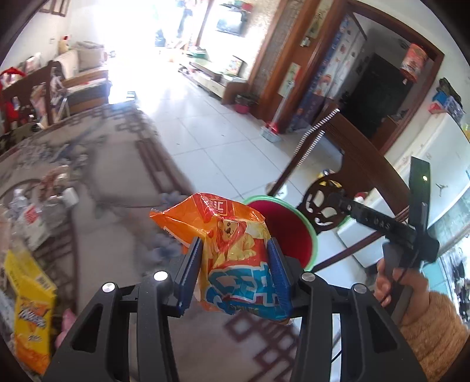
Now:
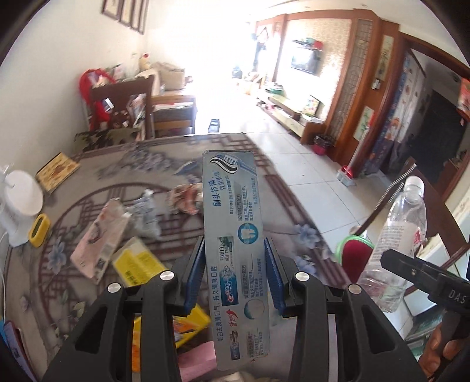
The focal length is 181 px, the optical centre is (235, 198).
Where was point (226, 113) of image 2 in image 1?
[147, 83]
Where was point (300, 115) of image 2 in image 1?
[220, 75]
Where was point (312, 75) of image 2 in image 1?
[237, 36]
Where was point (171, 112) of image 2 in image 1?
[86, 92]
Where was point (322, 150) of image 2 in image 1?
[245, 109]
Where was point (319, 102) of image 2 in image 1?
[242, 62]
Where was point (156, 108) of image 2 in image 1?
[70, 91]
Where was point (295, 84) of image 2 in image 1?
[218, 46]
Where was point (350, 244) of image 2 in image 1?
[257, 204]
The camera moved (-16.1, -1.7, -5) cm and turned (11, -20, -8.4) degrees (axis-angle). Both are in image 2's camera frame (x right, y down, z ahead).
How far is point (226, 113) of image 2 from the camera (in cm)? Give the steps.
Same point in image 1: (147, 83)
Lens distortion: too large to triangulate
Depth by eye ≈ 297.5 cm
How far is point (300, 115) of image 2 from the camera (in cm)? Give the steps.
Same point in image 1: (220, 75)
Lens distortion: too large to triangulate
Depth by eye ≈ 244.8 cm
